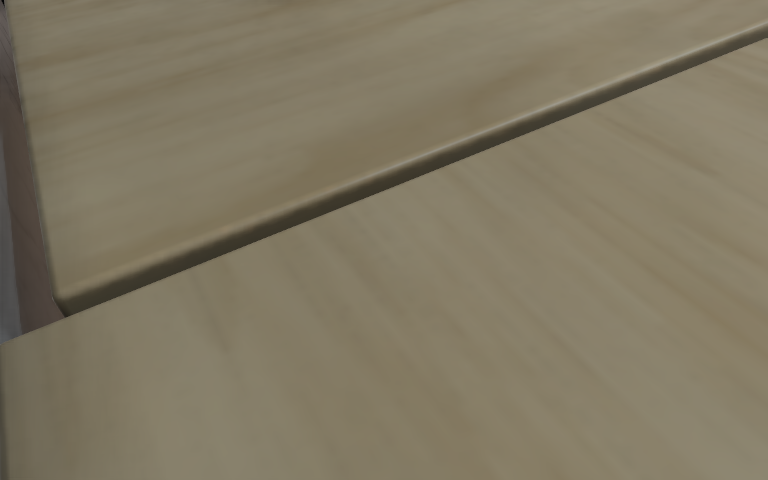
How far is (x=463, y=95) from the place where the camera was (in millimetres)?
281

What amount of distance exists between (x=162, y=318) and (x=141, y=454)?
48 mm

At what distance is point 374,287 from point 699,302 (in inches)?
3.93

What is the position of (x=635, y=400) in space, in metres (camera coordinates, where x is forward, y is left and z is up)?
(0.152, -0.066, -0.042)

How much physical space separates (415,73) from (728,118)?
0.147m

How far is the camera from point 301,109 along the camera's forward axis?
283mm

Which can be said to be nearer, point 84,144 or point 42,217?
point 42,217

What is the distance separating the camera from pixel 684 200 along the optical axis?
0.691ft

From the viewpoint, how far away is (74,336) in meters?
0.183

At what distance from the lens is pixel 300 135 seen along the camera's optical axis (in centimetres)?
26.4

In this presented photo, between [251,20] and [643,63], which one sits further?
[251,20]

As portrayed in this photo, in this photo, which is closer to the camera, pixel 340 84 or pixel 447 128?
pixel 447 128

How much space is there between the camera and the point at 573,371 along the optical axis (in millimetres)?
160

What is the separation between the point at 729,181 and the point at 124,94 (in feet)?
0.952

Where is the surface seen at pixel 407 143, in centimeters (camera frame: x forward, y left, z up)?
(25.3, -1.0, 4.2)

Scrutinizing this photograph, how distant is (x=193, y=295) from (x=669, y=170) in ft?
0.602

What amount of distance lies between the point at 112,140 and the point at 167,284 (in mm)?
113

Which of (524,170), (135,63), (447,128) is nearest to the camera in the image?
(524,170)

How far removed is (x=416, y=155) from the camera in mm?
246

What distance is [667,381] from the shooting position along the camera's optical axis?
0.510ft

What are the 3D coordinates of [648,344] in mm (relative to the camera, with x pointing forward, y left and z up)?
(165, -76, -30)

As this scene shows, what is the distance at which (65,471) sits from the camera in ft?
0.488

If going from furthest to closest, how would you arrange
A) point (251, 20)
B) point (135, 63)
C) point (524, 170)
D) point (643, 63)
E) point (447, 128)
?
point (251, 20) → point (135, 63) → point (643, 63) → point (447, 128) → point (524, 170)
